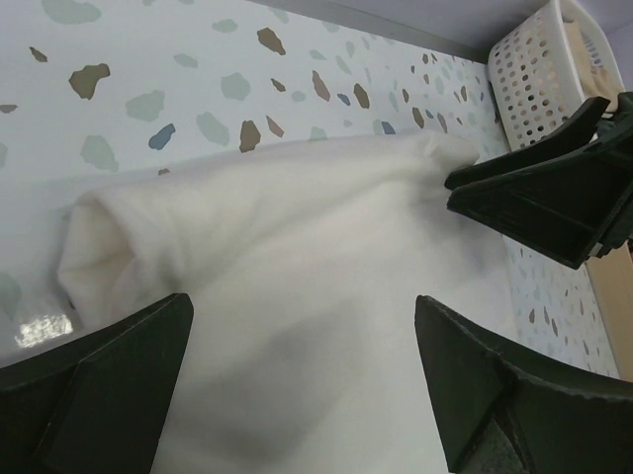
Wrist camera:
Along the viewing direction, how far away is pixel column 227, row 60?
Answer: 7.9 inches
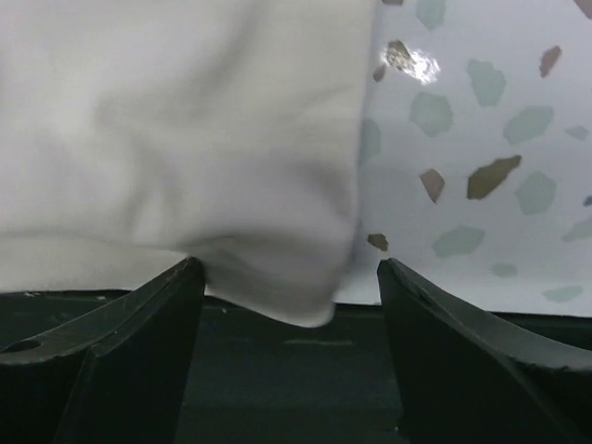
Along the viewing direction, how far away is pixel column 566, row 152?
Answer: 5.5 inches
